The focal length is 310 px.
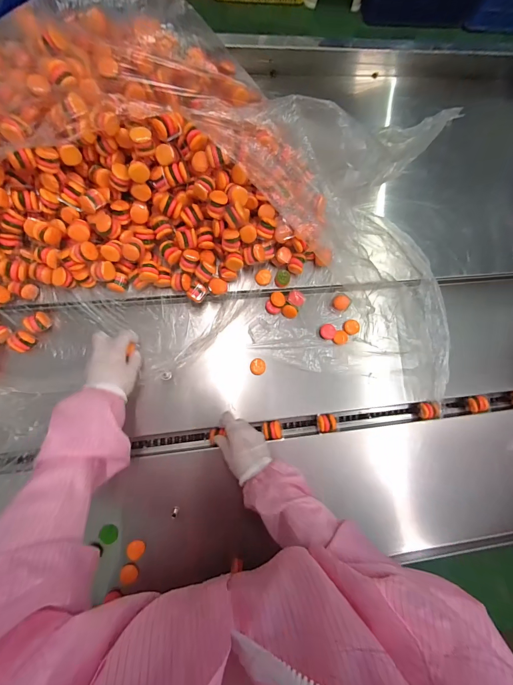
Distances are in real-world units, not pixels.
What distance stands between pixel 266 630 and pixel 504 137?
4.341 ft

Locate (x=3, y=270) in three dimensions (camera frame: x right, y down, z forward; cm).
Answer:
(-37.9, -10.8, 46.1)

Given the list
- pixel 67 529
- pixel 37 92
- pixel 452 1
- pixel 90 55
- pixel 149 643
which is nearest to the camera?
pixel 149 643

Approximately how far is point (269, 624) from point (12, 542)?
0.26 meters

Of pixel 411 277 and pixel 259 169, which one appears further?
pixel 411 277

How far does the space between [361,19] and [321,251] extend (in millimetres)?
1982

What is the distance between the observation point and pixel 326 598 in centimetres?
25.8

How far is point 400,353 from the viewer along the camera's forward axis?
0.60m

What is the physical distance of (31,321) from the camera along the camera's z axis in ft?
1.67

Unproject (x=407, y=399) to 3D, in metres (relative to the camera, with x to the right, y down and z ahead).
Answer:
(0.290, 0.109, 0.592)

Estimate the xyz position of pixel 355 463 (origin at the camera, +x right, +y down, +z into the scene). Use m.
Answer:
(0.331, 0.405, 1.036)

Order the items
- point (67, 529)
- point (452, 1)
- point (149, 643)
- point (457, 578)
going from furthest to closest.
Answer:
point (452, 1) > point (457, 578) > point (67, 529) > point (149, 643)

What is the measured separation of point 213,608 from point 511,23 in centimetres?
271.4

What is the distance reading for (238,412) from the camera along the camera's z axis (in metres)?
0.55

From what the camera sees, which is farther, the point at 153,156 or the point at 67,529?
the point at 153,156

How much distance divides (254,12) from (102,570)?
7.917 ft

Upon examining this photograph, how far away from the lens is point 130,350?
49.0 centimetres

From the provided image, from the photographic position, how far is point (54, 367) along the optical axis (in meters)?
0.53

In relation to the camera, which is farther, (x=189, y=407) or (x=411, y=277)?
(x=411, y=277)

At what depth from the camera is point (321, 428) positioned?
0.56 metres

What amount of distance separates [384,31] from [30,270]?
227.4 centimetres

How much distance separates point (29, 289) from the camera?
1.639 ft

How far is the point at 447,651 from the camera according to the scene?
21.7cm
